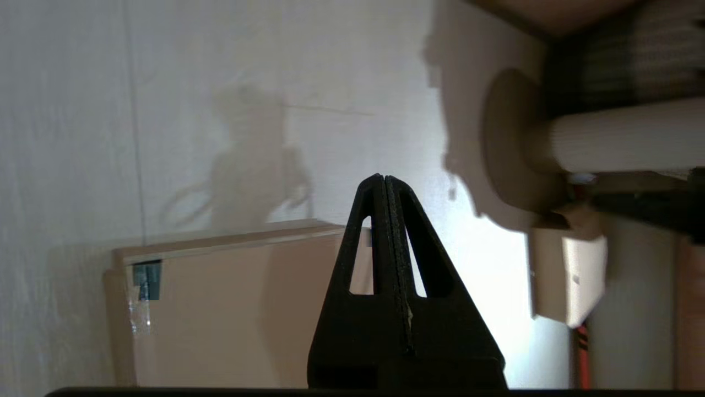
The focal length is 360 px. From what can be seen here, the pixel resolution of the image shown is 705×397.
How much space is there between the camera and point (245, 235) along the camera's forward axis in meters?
0.537

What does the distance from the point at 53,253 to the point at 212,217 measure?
180 mm

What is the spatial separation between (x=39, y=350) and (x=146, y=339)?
100 mm

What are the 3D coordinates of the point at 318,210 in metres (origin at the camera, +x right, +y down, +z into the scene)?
(-0.062, 0.012, 0.626)

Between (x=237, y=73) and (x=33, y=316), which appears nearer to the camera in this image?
(x=33, y=316)

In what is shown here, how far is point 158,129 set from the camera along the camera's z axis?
0.473 meters

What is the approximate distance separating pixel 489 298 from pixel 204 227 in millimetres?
738

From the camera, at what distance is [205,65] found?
0.514m

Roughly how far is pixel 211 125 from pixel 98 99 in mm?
137

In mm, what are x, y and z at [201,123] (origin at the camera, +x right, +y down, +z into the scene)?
(-217, -113, 508)

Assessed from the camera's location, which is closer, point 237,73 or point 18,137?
point 18,137

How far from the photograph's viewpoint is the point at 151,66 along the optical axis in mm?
470

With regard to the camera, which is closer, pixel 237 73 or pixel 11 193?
pixel 11 193

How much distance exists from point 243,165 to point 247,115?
7.9 centimetres

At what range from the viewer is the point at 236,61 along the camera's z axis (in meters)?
0.544

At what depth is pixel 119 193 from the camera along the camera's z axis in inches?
17.38

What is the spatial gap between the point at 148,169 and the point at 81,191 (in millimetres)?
78

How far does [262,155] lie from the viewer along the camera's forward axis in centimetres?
56.6

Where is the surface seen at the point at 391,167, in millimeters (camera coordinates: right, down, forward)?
(78, -74, 732)

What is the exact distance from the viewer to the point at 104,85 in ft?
1.434

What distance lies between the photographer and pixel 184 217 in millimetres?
488
